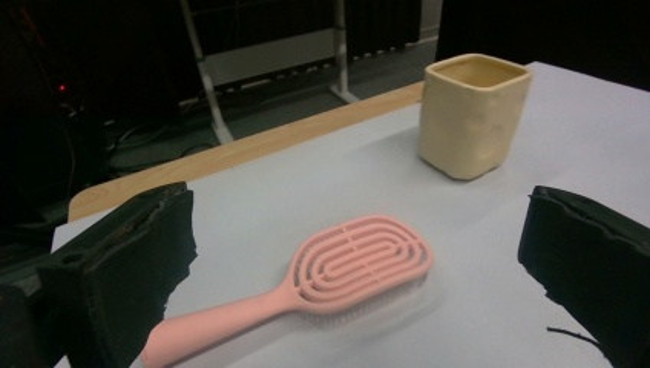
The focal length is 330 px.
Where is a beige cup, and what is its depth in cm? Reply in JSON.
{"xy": [466, 131], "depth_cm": 32.7}
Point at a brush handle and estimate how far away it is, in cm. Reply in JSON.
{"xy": [186, 333], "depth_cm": 22.8}
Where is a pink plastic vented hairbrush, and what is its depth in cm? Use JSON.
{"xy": [368, 255], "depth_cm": 26.4}
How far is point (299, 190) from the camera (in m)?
0.38
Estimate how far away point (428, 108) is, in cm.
35.5
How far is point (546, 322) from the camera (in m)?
0.24
